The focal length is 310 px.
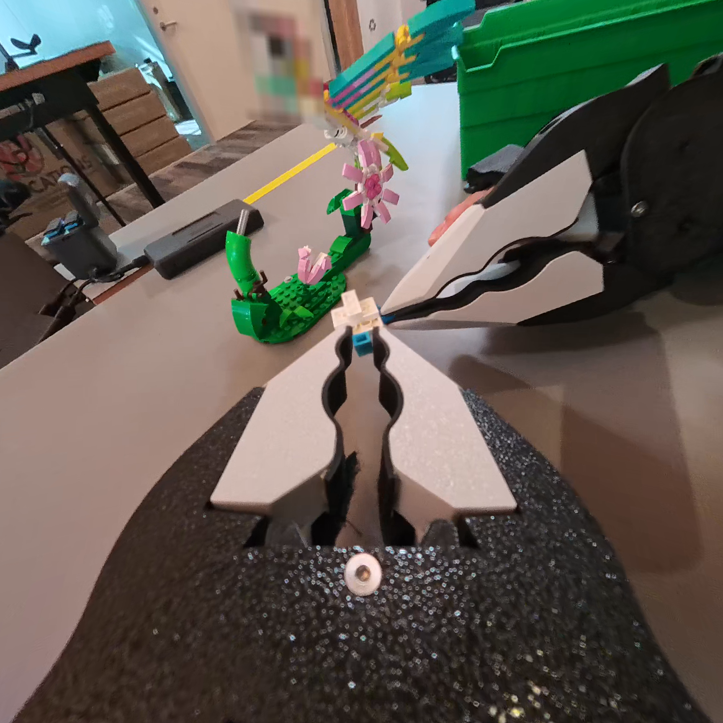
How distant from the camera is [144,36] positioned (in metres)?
2.745

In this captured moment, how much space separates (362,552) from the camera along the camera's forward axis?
0.174ft

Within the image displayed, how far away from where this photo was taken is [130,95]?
278.9 centimetres

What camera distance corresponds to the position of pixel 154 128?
3011mm

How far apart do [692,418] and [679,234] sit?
0.086m

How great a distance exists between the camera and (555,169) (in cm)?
12.3

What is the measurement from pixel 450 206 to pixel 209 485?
0.330 metres

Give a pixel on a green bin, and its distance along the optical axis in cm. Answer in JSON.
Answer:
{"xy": [589, 72], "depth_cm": 25.4}

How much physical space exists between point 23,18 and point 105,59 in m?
0.547

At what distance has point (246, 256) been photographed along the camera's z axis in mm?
202

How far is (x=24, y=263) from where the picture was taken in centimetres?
35.8

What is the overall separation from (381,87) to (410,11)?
15.044 ft

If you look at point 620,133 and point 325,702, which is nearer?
point 325,702

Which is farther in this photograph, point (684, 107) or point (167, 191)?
point (167, 191)

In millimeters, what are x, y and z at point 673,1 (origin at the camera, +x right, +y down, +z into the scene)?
(327, -378, 325)

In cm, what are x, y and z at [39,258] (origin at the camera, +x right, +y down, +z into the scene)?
(-38.6, -12.3, 36.6)

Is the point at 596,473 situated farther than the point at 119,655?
Yes

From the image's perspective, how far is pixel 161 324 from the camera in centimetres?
28.5

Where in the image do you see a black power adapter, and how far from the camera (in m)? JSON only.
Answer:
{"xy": [202, 241], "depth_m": 0.333}
